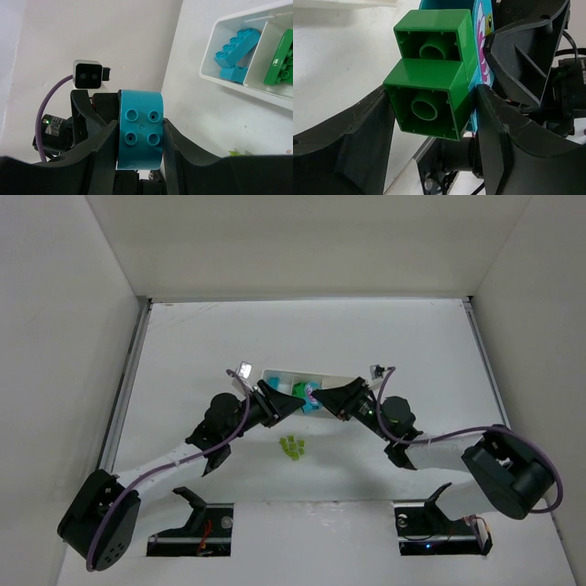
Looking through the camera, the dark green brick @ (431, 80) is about 125 mm away.
